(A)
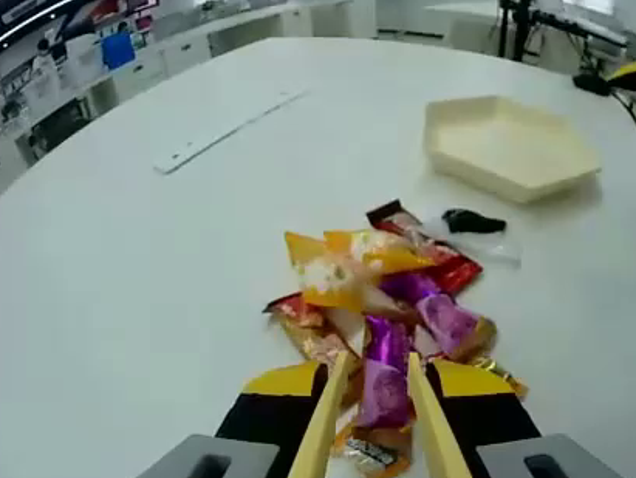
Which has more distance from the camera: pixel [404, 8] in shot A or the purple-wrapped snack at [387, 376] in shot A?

pixel [404, 8] in shot A

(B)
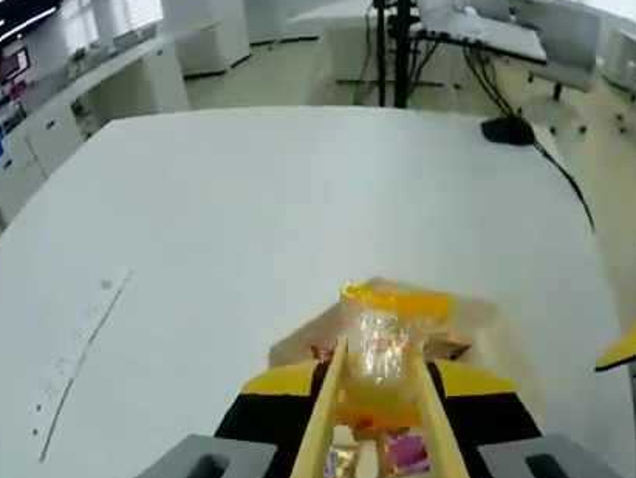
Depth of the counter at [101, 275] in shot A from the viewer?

Around 279 mm.

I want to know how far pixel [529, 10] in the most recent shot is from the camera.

I'd estimate 2496 mm.

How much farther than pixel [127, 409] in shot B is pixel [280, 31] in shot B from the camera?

By about 3717 mm.

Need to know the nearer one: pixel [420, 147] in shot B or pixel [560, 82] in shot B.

Pixel [420, 147] in shot B sits closer.

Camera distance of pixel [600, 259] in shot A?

Roughly 196 mm from the viewpoint.

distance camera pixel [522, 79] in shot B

It's about 2437 mm away.

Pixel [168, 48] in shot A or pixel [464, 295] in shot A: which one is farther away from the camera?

Pixel [168, 48] in shot A is the farther one.

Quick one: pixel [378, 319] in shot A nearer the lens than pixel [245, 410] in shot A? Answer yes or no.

no

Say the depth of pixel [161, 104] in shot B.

About 2508 mm from the camera.

